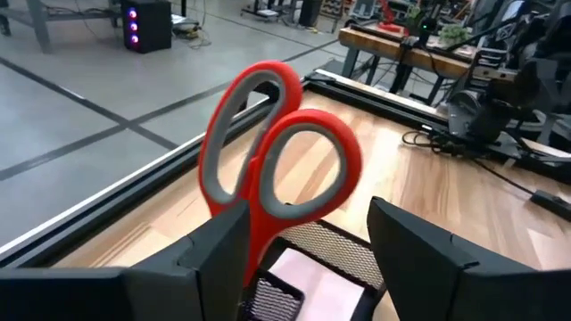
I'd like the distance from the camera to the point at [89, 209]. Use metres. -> ~0.262 metres
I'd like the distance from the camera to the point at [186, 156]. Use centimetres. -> ~34.7 centimetres
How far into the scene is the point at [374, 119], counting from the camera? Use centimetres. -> ~58.3 centimetres
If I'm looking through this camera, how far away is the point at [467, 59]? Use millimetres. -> ~1410 millimetres
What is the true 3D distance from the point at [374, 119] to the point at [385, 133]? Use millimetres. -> ~53 millimetres
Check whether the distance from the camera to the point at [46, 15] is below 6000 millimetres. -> Yes
